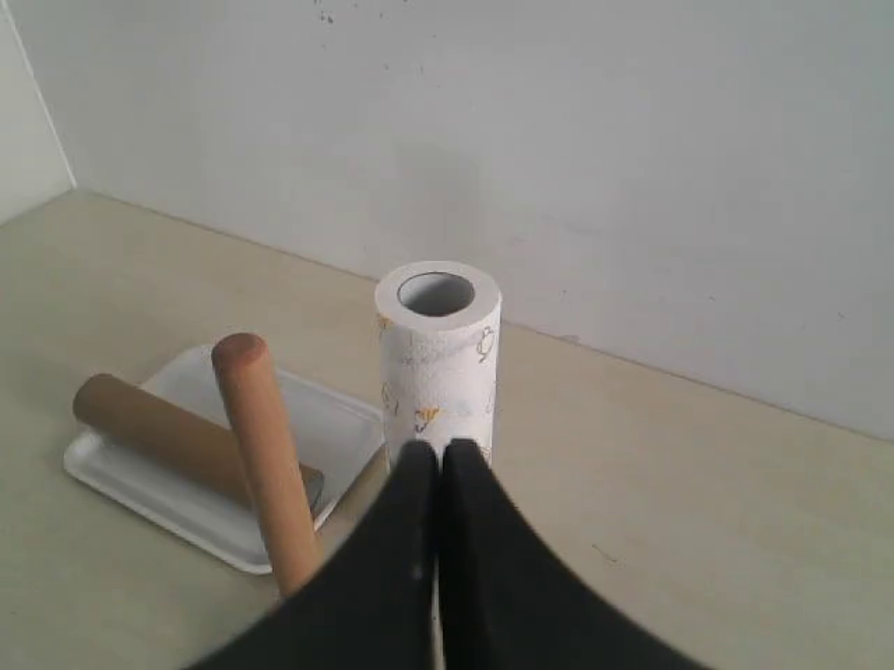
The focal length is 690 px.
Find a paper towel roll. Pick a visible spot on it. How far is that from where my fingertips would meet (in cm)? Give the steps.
Where the fingertips would meet: pixel (441, 489), depth ≈ 12.0 cm
Paper towel roll: pixel (439, 306), depth ≈ 47.7 cm
Ahead = object depth − fingertip depth = 47.7 − 12.0 = 35.7 cm
Right of the fingertips ≈ -0.3 cm
Down from the fingertips ≈ -3.2 cm
Total distance = √(ahead² + right² + down²) = √(35.7² + (-0.3)² + (-3.2)²) = 35.8 cm
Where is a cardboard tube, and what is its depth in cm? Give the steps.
Location: (240, 356)
Edges: (244, 470), (295, 455)
Size in pixels = √((295 − 244)² + (470 − 455)²) = 53 px
True size ≈ 2.5 cm
Distance = focal length × true size ÷ size in pixels = 690 × 2.5 ÷ 53 = 32.5 cm
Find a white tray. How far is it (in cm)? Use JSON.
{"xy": [337, 429], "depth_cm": 68.4}
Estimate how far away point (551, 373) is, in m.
0.740
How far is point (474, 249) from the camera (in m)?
0.770
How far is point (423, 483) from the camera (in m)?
0.099
